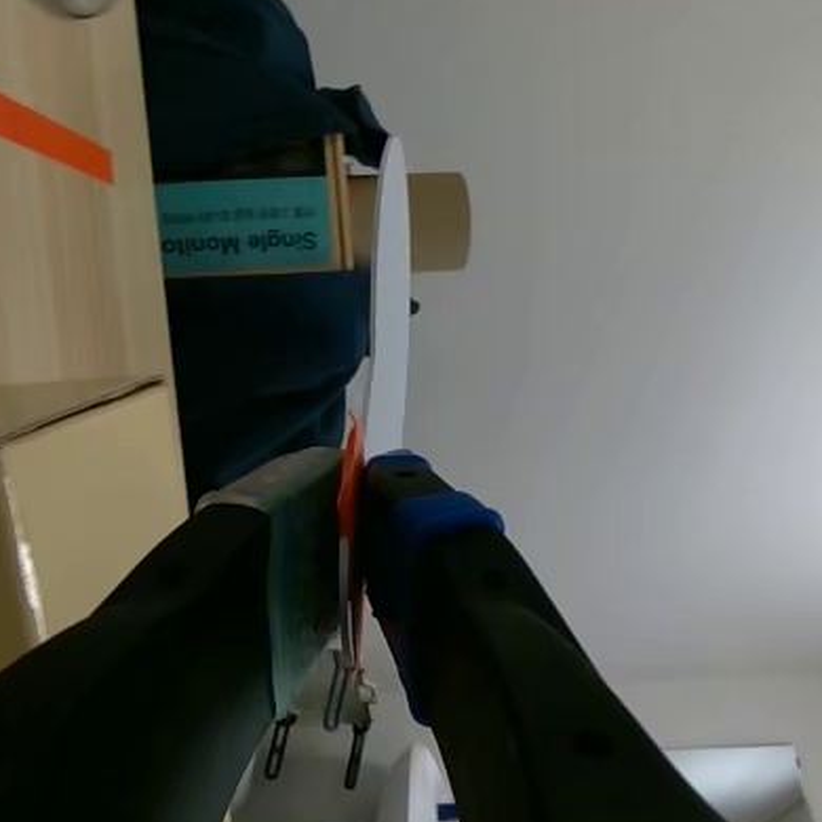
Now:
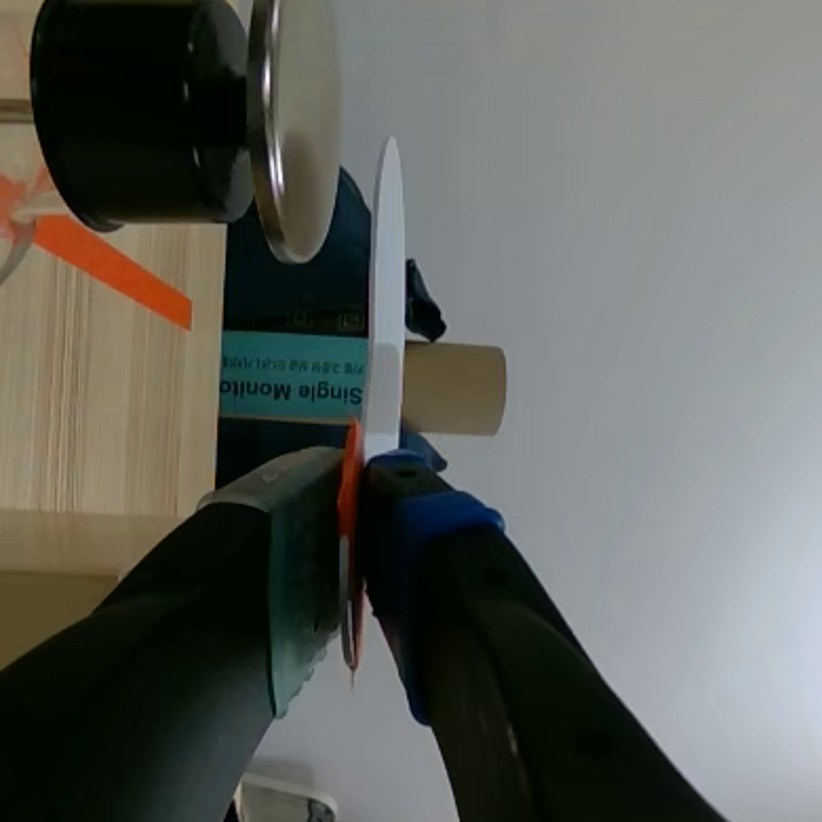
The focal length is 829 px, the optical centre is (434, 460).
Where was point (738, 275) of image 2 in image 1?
[718, 69]
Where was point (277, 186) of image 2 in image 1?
moved
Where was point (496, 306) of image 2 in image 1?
[461, 132]
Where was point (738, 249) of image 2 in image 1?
[716, 40]
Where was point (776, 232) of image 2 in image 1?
[757, 15]
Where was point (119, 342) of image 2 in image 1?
[24, 201]
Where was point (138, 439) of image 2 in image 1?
[68, 307]
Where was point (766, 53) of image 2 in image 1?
out of view
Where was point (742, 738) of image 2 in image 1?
[747, 551]
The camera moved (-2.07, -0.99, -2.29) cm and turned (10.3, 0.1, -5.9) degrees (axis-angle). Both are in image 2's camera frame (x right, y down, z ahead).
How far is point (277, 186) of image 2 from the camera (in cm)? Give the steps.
Same point in image 1: it moved, so can't triangulate
Depth by eye ≈ 13.5 cm
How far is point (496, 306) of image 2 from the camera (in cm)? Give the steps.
Same point in image 1: (461, 132)
Lens distortion: small
With the camera's turn undone = (461, 132) rotated by (-10.3, -0.1, 5.9) degrees = (483, 298)
Parallax in x = 483 - 496 = -13 px
Pixels from centre = 483 - 434 = 49 px
Depth = (focal length × move right - pixels from centre × move ahead) / parallax = (829 × (-2.07) - 49 × (-2.29)) / (-13) = (-1716.03 - (-112.21)) / (-13) = -1603.82 / (-13) = 123.4 cm
